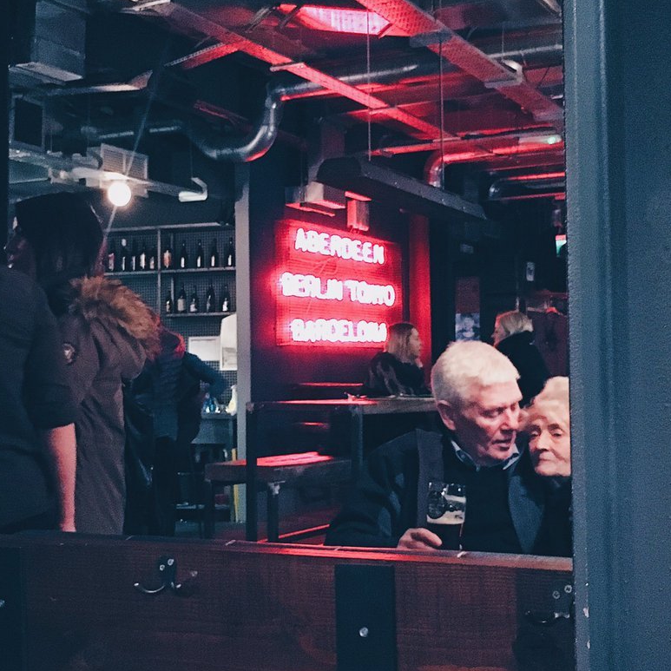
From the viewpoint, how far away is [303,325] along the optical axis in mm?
9348

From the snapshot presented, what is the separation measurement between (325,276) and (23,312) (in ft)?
24.8

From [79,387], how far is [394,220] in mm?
8741

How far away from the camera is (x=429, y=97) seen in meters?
9.07

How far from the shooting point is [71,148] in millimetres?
8590

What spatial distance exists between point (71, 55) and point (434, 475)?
414 cm

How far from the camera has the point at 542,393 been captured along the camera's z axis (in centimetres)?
254

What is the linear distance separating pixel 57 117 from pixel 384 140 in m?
3.06

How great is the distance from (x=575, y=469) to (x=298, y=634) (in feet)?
1.84

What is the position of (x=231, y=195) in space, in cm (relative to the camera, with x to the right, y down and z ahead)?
(-86, -116, 913)

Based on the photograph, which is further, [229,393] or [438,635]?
[229,393]

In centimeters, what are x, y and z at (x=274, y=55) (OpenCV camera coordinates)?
(-35, -163, 642)

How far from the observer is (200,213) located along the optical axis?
9.68m

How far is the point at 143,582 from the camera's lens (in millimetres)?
1695

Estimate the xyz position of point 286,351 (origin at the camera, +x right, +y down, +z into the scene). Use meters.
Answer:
(-0.40, 0.14, 9.14)

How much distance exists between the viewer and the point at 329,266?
990cm

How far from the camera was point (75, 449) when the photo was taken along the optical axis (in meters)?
2.74

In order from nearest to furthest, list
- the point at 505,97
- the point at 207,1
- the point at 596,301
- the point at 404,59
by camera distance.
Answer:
the point at 596,301, the point at 207,1, the point at 404,59, the point at 505,97

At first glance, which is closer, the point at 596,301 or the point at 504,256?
the point at 596,301

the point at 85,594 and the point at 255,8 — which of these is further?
the point at 255,8

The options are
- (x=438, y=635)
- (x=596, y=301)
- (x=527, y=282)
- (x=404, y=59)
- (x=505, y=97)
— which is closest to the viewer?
(x=596, y=301)

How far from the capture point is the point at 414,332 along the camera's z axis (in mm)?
7684

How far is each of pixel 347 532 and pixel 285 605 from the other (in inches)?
34.2
